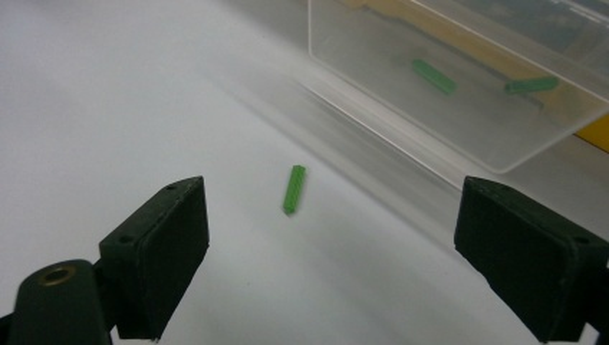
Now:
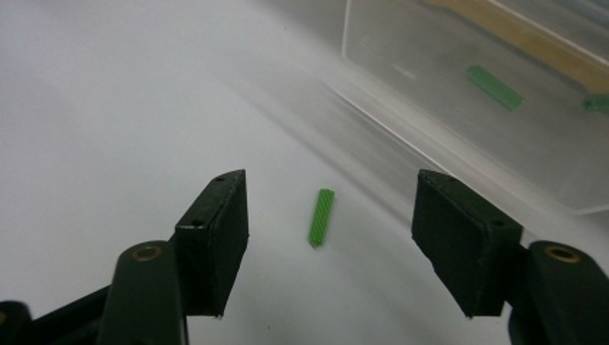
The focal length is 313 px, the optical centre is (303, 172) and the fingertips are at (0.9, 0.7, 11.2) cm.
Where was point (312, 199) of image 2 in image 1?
[286, 175]
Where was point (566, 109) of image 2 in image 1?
[491, 93]
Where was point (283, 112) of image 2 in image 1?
[261, 105]
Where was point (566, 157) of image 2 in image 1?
[492, 130]
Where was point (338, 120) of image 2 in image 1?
[308, 109]
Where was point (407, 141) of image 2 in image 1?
[368, 126]
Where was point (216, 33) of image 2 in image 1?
[203, 40]
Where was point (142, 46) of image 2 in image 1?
[137, 49]
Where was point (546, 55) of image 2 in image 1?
[473, 49]
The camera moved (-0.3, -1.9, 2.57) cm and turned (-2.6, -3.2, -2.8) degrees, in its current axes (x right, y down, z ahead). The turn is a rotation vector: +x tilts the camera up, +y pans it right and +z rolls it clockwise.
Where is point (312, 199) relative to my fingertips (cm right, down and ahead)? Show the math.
Match in image 1: (286, 175)
Lens distortion: small
Corrected for the turn = (286, 175) rotated by (2.6, 3.2, 2.8) degrees = (304, 160)
Disparity in y = 160 − 199 = -39 px
Pixels from centre = 160 − 172 = -12 px
Depth = (focal length × move down − pixels from centre × move ahead) / disparity = (313 × (-1.9) − (-12) × 2.57) / (-39) = (-594.7 − (-30.84)) / (-39) = -563.86 / (-39) = 14.5 cm
Right of the camera = (x − centre x) × depth / focal length = (312 − 303) × 14.5 / 313 = 0.4 cm
Down from the camera = (y − centre y) × depth / focal length = (199 − 172) × 14.5 / 313 = 1.3 cm
Offset = (right, down, depth) − fingertips = (0.4, 1.3, 14.5) − (0.9, 0.7, 11.2) = (-0.5, 0.6, 3.3) cm
Would the fingertips close on that exact spot? no
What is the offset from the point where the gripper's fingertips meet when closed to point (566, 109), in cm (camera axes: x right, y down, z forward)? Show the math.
Match in image 1: (491, 93)
Lens distortion: small
Corrected for the turn = (491, 93) rotated by (2.6, 3.2, 2.8) degrees = (522, 85)
Disparity in x = 522 − 566 = -44 px
Pixels from centre = 522 − 303 = 219 px
Depth = (focal length × move right − pixels from centre × move ahead) / disparity = (313 × (-0.3) − 219 × 2.57) / (-44) = (-93.9 − 562.83) / (-44) = -656.73 / (-44) = 14.9 cm
Right of the camera = (x − centre x) × depth / focal length = (566 − 303) × 14.9 / 313 = 12.5 cm
Down from the camera = (y − centre y) × depth / focal length = (109 − 172) × 14.9 / 313 = -3.0 cm
Offset = (right, down, depth) − fingertips = (12.5, -3.0, 14.9) − (0.9, 0.7, 11.2) = (11.6, -3.7, 3.7) cm
Would the fingertips close on that exact spot? no
